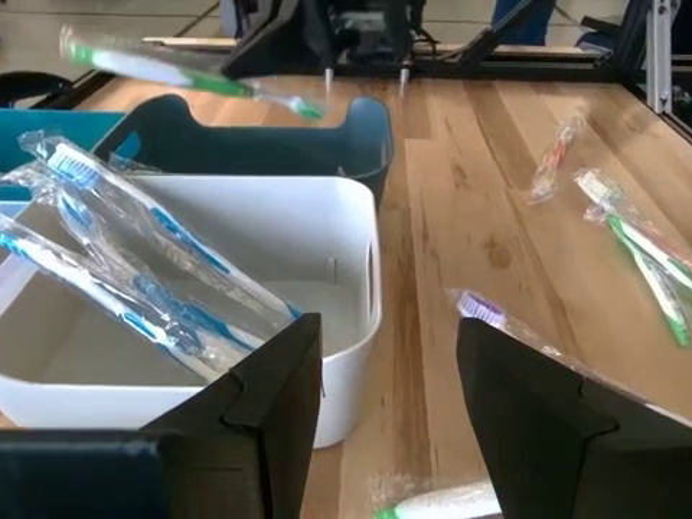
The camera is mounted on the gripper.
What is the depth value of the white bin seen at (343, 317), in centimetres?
29.9 cm
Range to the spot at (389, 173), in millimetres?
457 mm
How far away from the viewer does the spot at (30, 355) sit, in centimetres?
25.6 cm
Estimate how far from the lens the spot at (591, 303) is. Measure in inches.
12.5 in
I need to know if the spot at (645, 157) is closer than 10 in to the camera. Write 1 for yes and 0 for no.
0
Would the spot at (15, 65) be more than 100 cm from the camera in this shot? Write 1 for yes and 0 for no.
1
